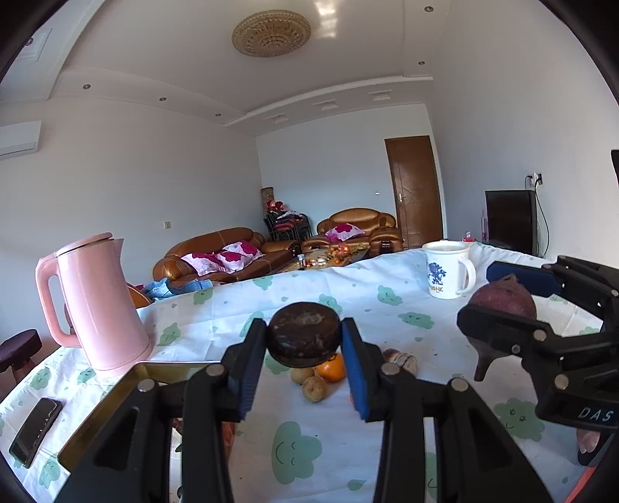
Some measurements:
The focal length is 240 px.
Quick one: the dark round fruit at (304, 336) or the pink kettle at (112, 337), which is farther out from the camera?
Answer: the pink kettle
Can you estimate how wide the dark round fruit at (304, 336) actually is, in inches?
Answer: roughly 1.4 in
